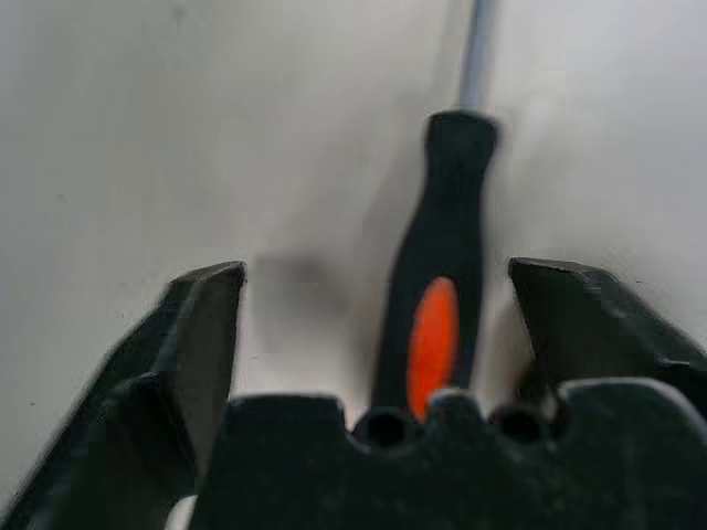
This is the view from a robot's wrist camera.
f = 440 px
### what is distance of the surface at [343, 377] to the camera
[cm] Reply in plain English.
Around 11.0 centimetres.

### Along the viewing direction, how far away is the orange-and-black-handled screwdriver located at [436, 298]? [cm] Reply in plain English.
I'd estimate 10.7 centimetres.

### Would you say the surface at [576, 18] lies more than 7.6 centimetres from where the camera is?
Yes

